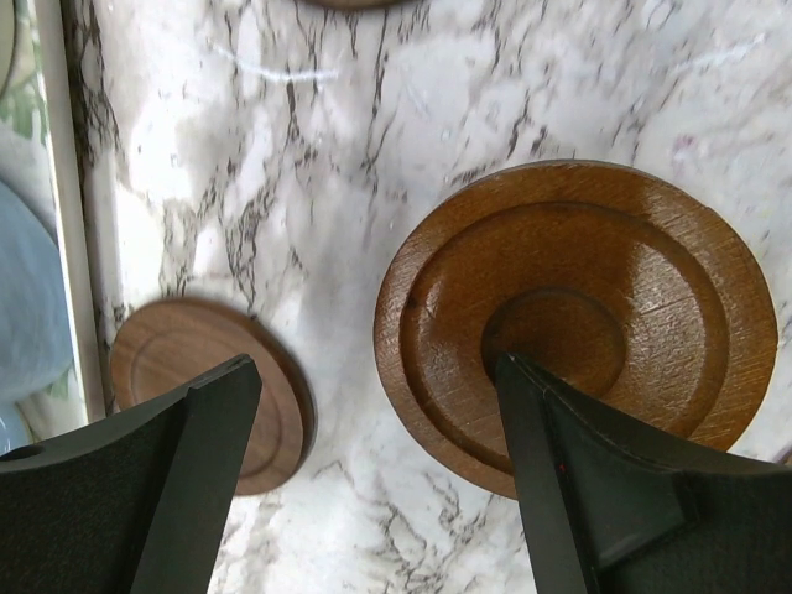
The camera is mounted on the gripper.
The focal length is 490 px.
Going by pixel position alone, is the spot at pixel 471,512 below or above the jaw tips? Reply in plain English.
The spot at pixel 471,512 appears below the jaw tips in the photo.
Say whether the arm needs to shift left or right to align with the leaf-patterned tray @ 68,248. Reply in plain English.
The leaf-patterned tray @ 68,248 is positioned to the gripper's left.
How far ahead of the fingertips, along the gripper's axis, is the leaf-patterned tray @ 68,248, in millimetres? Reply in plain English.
For the fingertips to be even with the leaf-patterned tray @ 68,248, the arm must advance 48 mm.
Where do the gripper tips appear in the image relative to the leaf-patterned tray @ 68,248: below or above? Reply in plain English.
The gripper tips appear below the leaf-patterned tray @ 68,248 in the image.
